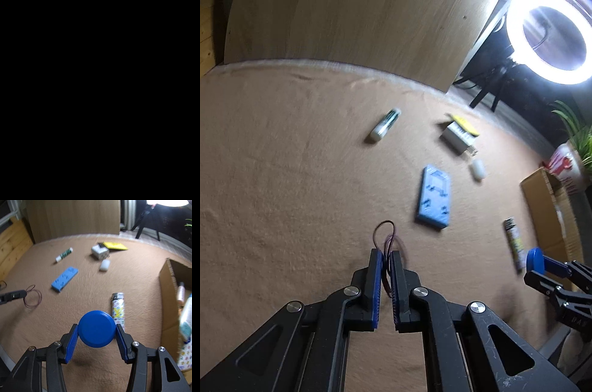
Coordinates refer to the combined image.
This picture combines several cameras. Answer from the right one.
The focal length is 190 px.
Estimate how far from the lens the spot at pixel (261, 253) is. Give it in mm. 121
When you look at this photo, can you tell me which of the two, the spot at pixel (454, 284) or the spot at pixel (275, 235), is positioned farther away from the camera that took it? spot at pixel (454, 284)
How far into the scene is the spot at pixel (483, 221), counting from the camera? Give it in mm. 235
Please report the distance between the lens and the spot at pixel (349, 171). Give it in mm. 191
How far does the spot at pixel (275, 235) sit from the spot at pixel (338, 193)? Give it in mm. 73
